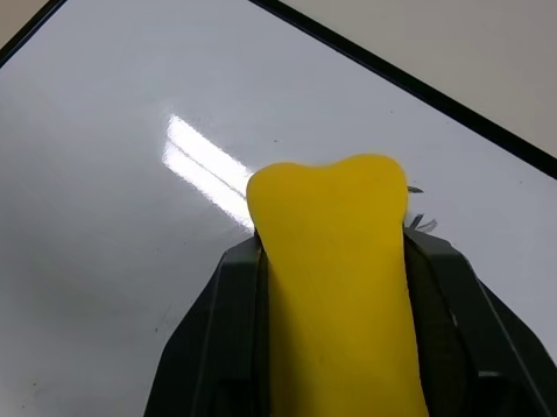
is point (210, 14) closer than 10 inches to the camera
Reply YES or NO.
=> YES
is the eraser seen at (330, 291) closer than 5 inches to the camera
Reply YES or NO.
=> YES
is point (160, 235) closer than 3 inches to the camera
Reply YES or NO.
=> NO
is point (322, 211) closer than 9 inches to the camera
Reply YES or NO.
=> YES
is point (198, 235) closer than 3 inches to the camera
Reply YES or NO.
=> NO
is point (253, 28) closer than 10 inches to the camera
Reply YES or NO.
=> YES
